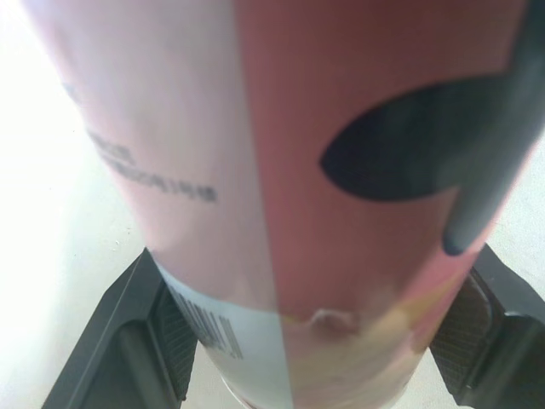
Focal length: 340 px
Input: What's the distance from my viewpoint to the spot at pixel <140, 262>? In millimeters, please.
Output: It's 67 mm away.
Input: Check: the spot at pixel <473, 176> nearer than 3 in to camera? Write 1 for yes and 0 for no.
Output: 1
